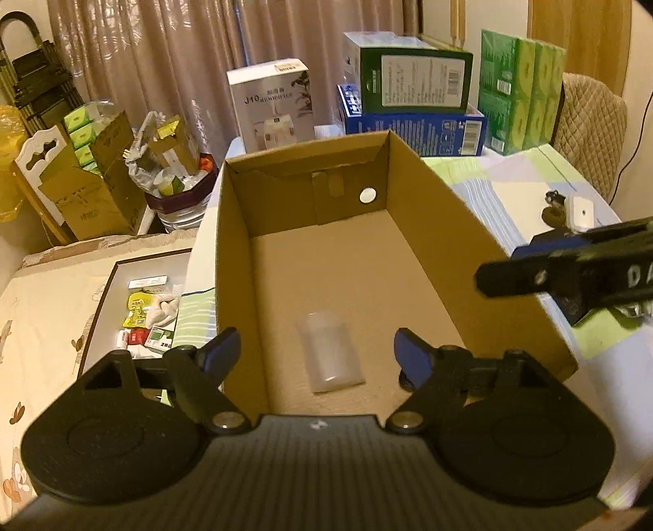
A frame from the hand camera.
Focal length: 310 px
<question>At what distance from the camera does the spot at (417, 251) appear? Answer in inches. Answer in JSON.</question>
<answer>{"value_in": 14.4}</answer>
<question>If you stretched a string from the spot at (468, 251) straight to the spot at (417, 251), how long would it be? Answer in inches. Answer in JSON.</question>
<answer>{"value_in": 4.5}</answer>
<question>How far is the spot at (238, 285) away from the spot at (420, 290)? Answer in inches. Answer in JSON.</question>
<answer>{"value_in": 8.0}</answer>
<question>Tell me how far it is between the spot at (385, 349) and the spot at (71, 215). Answer in inches. Answer in JSON.</question>
<answer>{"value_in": 45.4}</answer>
<question>what is distance of the spot at (238, 285) to the camera
Answer in inches. Answer in JSON.</question>
<answer>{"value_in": 10.8}</answer>
